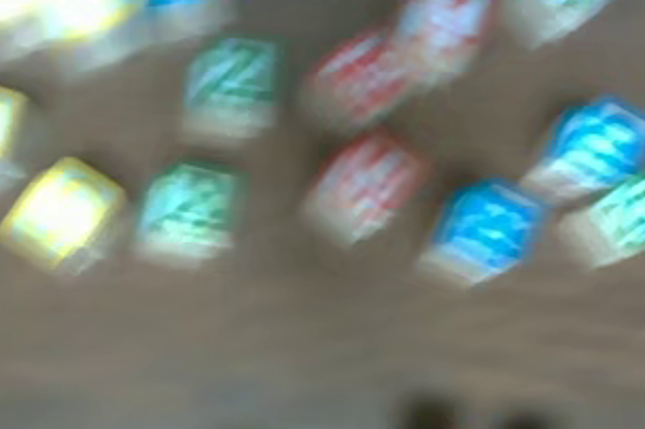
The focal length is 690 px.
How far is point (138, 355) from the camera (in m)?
0.311
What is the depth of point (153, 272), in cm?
31.6
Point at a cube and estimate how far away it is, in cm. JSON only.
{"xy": [56, 230], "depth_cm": 28.5}
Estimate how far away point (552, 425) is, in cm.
32.2
